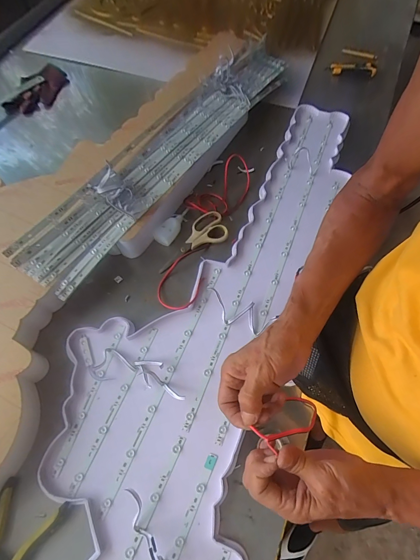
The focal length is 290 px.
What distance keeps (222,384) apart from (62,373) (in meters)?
0.385

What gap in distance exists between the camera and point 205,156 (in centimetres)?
80.5

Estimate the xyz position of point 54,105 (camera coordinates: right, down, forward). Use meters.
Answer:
(-0.439, -0.473, 1.068)

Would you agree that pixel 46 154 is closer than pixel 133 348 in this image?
No

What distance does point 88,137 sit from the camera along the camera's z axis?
1.207 m

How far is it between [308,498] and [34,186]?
2.623 ft

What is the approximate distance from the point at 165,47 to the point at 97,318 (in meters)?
1.261

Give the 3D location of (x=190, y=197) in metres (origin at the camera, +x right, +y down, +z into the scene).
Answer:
(-0.035, -0.173, 0.772)

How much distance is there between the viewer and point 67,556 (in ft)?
1.216

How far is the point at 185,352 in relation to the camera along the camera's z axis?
1.789ft

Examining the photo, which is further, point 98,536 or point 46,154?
point 46,154

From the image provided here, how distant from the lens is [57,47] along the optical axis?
1203mm

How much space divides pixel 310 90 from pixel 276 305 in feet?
2.532

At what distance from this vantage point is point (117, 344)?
0.568m

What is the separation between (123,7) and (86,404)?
1388 mm

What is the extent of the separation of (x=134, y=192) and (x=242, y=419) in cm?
57.9

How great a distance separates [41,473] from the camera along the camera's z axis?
43.8 centimetres

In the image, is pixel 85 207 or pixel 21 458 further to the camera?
pixel 85 207

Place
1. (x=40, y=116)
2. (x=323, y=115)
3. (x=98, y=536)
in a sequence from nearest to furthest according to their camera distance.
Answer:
(x=98, y=536) → (x=323, y=115) → (x=40, y=116)

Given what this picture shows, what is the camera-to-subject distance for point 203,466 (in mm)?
422

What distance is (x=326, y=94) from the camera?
1.033 m

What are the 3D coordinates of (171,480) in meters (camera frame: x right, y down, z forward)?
(-0.061, 0.327, 0.416)

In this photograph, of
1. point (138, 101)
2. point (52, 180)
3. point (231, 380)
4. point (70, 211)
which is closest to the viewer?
point (231, 380)
